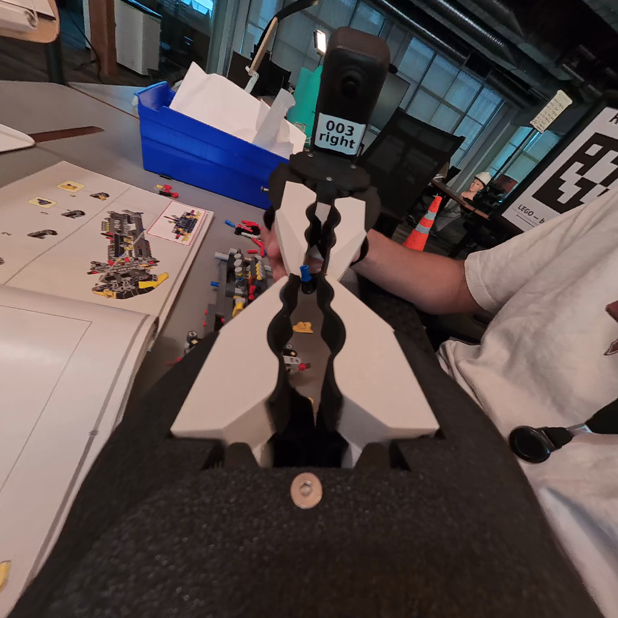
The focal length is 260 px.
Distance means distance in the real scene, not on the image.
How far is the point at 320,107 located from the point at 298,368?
0.711 ft

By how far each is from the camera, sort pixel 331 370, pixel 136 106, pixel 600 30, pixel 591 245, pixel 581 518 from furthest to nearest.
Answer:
pixel 600 30 > pixel 136 106 > pixel 591 245 > pixel 581 518 > pixel 331 370

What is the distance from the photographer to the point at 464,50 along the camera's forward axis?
4.96 m

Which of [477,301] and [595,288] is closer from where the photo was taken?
[595,288]

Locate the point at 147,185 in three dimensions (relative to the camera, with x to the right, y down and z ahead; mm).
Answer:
(-246, -189, 401)

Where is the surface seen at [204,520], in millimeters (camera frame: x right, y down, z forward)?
(-18, 37, 46)

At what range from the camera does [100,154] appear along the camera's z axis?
409 mm

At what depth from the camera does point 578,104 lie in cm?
436.1

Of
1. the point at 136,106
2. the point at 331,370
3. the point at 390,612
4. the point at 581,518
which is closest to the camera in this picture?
the point at 390,612

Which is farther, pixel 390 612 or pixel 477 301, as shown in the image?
pixel 477 301

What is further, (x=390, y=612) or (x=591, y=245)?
(x=591, y=245)

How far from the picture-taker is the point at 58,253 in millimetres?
240

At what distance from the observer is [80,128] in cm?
44.9

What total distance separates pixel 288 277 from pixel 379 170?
4.584 ft

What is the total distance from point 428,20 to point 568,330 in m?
7.11

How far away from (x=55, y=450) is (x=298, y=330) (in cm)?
20.8

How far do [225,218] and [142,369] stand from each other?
0.967 feet

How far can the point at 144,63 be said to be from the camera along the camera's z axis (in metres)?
3.73

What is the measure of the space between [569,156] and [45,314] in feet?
3.12

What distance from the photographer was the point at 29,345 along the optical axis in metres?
0.15

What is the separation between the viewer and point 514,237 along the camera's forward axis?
38.6cm

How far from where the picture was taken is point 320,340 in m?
0.31

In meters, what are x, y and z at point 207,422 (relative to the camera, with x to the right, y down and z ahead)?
(-0.025, 0.028, 0.066)
